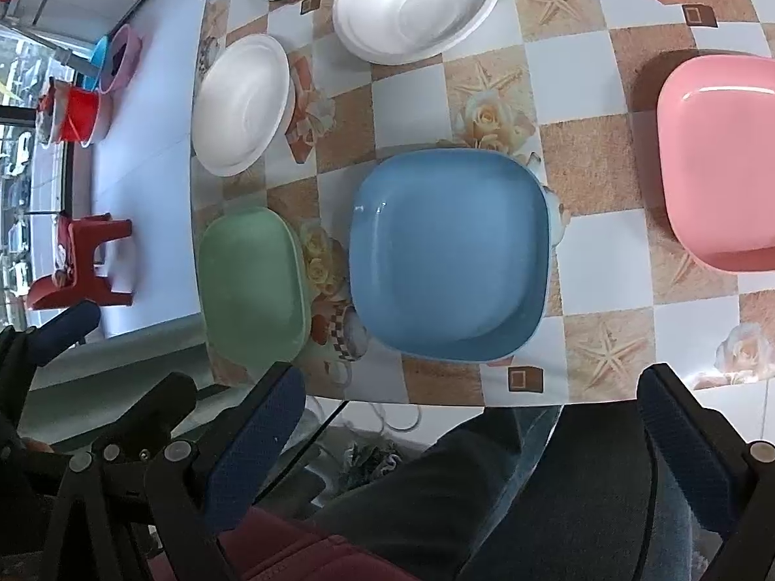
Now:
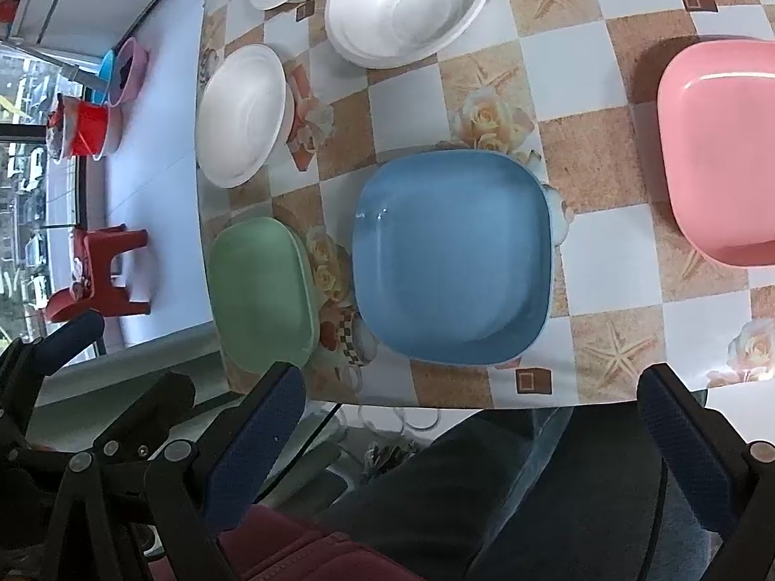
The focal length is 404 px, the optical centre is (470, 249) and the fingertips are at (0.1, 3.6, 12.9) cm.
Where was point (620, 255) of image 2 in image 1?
[614, 258]
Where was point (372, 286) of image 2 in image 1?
[367, 281]
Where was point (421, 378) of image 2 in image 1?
[411, 374]
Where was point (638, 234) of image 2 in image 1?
[632, 237]
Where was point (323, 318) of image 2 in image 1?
[315, 311]
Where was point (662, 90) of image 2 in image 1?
[661, 100]
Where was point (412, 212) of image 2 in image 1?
[411, 208]
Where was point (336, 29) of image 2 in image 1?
[343, 23]
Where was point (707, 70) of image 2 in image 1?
[706, 82]
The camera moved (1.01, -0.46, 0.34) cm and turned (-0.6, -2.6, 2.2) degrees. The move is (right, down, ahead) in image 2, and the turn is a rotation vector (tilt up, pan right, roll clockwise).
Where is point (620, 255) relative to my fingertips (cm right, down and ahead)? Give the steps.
Match in image 1: (614, 258)
Lens distortion: small
Without the rotation = (614, 258) rotated by (0.6, 2.6, -2.2) degrees = (635, 248)
Disparity in x = 635 − 620 = 15 px
Pixels from centre = 635 − 470 = 165 px
Depth = (focal length × move right − pixels from centre × move ahead) / disparity = (404 × 1.01 − 165 × 0.34) / 15 = (408.04 − 56.1) / 15 = 351.94 / 15 = 23.5 cm
Right of the camera ≈ 9.2 cm
Down from the camera ≈ 0.4 cm
From the fingertips = (right, down, depth) − fingertips = (9.2, 0.4, 23.5) − (0.1, 3.6, 12.9) = (9.1, -3.2, 10.6) cm
Between the fingers? no
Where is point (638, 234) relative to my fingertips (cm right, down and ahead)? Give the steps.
Match in image 1: (632, 237)
Lens distortion: small
Without the rotation = (632, 237) rotated by (0.6, 2.6, -2.2) degrees = (653, 226)
Disparity in x = 653 − 638 = 15 px
Pixels from centre = 653 − 470 = 183 px
Depth = (focal length × move right − pixels from centre × move ahead) / disparity = (404 × 1.01 − 183 × 0.34) / 15 = (408.04 − 62.22) / 15 = 345.82 / 15 = 23.1 cm
Right of the camera ≈ 10.3 cm
Down from the camera ≈ -0.9 cm
From the fingertips = (right, down, depth) − fingertips = (10.3, -0.9, 23.1) − (0.1, 3.6, 12.9) = (10.2, -4.5, 10.2) cm
Between the fingers? no
